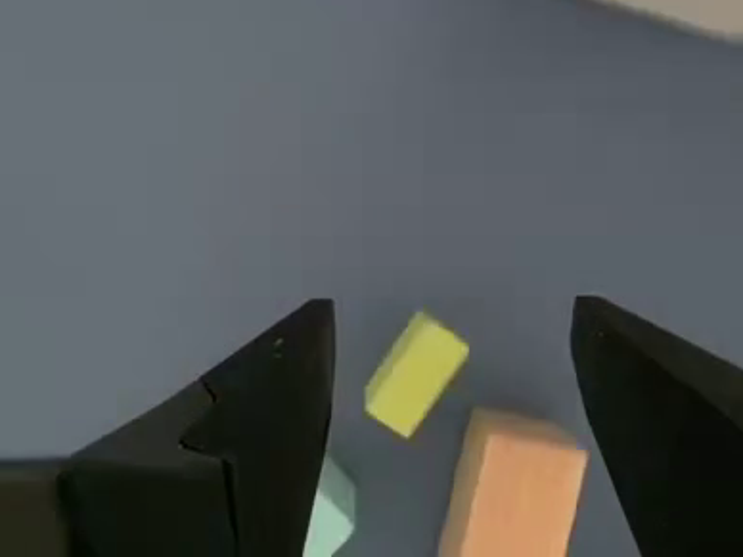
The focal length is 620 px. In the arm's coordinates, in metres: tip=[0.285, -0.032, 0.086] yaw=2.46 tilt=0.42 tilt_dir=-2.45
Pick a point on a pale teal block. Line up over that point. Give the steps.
Pale teal block: pixel (330, 527)
Where the gripper would land: (407, 296)
Offset right in the picture ≈ -0.023 m
Offset up in the picture ≈ -0.062 m
Picture right, in the arm's axes = (cos(yaw), sin(yaw)) = (cos(2.46), sin(2.46)) = (-0.777, 0.630)
Picture up, in the arm's axes = (-sin(yaw), cos(yaw)) = (-0.630, -0.777)
Move = offset right × picture right + offset up × picture up = -0.023 × (-0.777, 0.630) + (-0.062) × (-0.630, -0.777) = (0.057, 0.034) m
New position = tip + move = (0.285, -0.032) + (0.057, 0.034) = (0.342, 0.002) m
Distance to move = √(0.057² + 0.034²) = 0.066 m
Already lined up (within 0.02 m)? 0.066 ≥ 0.02, so no
